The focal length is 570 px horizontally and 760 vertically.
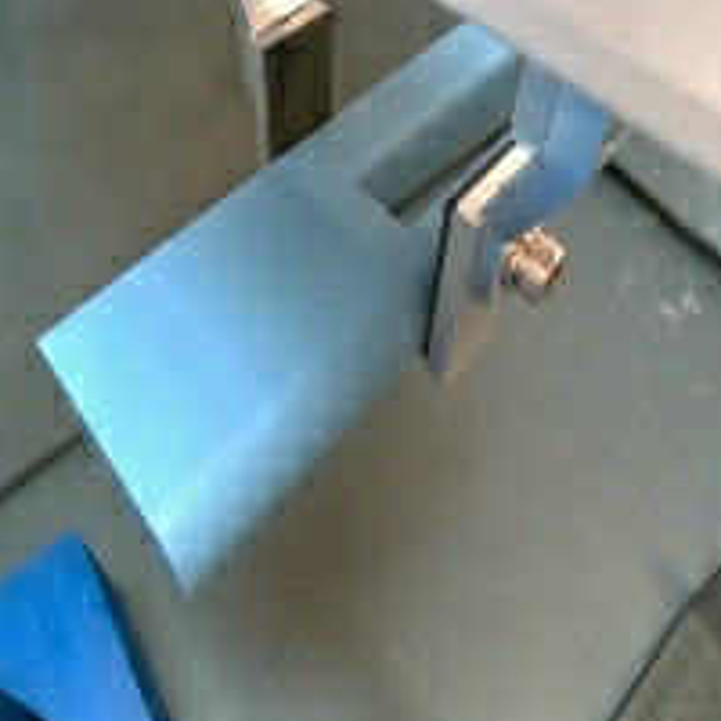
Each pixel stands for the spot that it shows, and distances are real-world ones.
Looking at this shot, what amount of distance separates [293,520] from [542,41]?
0.202 metres

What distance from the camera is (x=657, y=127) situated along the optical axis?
0.063 m

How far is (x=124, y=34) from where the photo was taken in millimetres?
245

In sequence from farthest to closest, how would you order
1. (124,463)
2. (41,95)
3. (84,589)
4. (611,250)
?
(611,250) > (41,95) > (84,589) > (124,463)

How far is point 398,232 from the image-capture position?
144 mm

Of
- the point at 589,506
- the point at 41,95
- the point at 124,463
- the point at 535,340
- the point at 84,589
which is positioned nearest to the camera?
the point at 124,463

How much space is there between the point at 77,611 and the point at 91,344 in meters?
0.090

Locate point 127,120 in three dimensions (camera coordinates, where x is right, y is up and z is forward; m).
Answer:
(-0.105, 0.081, 0.249)

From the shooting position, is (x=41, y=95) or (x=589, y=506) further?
(x=589, y=506)

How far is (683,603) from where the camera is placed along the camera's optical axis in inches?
9.53

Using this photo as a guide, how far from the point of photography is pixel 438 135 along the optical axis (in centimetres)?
17.4

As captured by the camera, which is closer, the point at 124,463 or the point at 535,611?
the point at 124,463

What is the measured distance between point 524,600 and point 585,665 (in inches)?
1.14

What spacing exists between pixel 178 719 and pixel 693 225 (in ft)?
1.080

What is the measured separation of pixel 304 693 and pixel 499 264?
0.519 feet

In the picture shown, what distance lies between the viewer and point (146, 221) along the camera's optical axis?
10.12 inches

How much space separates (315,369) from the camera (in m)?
0.122

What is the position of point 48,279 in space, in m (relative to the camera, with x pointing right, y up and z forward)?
(-0.135, 0.027, 0.238)

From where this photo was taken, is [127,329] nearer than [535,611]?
Yes

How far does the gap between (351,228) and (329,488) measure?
0.432ft

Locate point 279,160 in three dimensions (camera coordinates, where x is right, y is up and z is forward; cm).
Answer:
(-2.2, 4.1, 15.2)

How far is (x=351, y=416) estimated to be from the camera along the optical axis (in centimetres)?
13.1

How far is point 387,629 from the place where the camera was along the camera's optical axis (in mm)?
228
